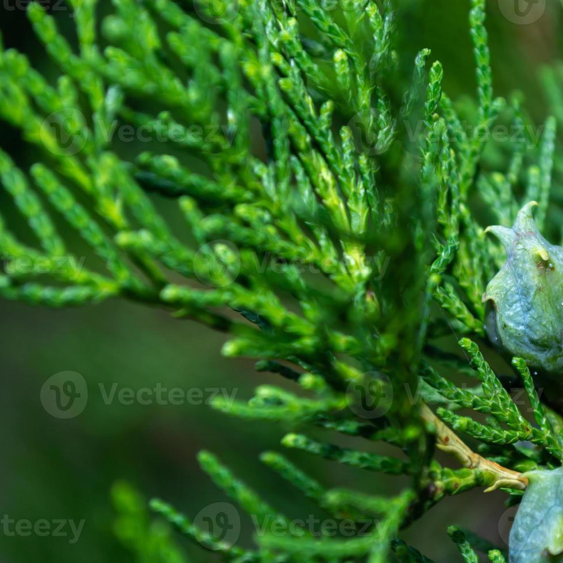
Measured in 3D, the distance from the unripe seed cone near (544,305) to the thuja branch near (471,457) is 1.6 cm.
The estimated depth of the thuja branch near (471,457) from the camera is 9.0 cm.
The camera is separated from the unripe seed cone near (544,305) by 8.6 cm.
